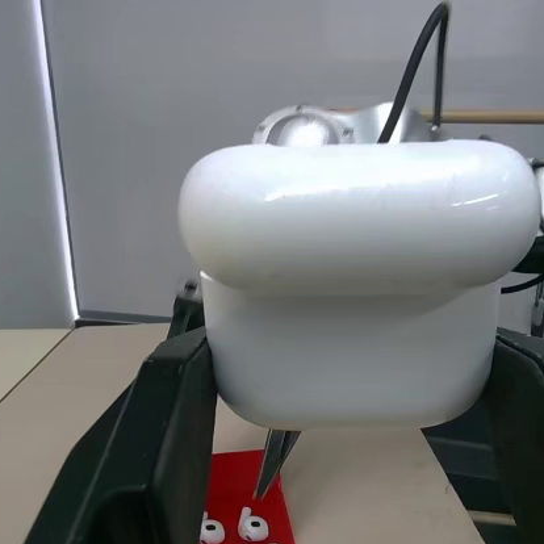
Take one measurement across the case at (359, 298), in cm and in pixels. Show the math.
True size ≈ 4.7 cm
Edge pixels: (357, 143), (361, 423)
Size in pixels = √((361 − 357)² + (423 − 143)²) = 280 px
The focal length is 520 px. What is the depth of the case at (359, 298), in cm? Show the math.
Depth = focal length × true size / size in pixels = 520 × 4.7 / 280 = 8.7 cm
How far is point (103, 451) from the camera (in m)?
0.064
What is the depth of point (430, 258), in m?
0.072
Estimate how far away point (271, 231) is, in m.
0.071
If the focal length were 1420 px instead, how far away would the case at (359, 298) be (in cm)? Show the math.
Depth = focal length × true size / size in pixels = 1420 × 4.7 / 280 = 23.8 cm
